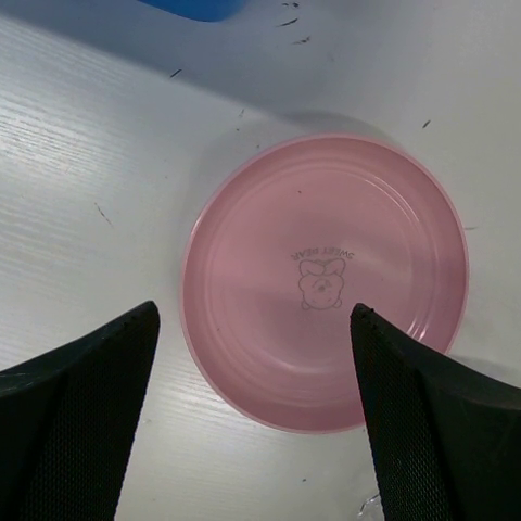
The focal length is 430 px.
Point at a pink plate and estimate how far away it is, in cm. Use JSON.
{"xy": [331, 223], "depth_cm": 29.2}
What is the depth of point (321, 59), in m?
0.277
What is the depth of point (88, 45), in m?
0.245
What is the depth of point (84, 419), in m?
0.091
